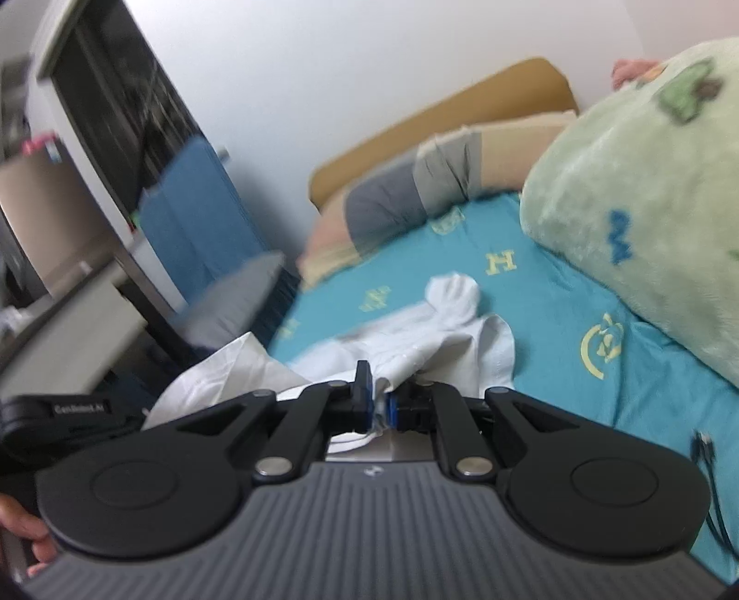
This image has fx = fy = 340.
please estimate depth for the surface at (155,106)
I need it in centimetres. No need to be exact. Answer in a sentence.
The surface at (155,106) has a depth from the camera of 116 centimetres.
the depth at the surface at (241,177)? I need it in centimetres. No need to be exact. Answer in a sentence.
Relative to the camera, the surface at (241,177) sits at a depth of 119 centimetres.
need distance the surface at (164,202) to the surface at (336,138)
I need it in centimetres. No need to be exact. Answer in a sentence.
As the crow flies, the surface at (164,202) to the surface at (336,138) is 76 centimetres.
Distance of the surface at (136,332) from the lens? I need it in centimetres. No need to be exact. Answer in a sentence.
The surface at (136,332) sits 68 centimetres from the camera.
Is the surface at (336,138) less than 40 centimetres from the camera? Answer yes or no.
No
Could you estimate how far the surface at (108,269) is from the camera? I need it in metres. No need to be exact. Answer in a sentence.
From where the picture was taken, the surface at (108,269) is about 0.64 metres away.
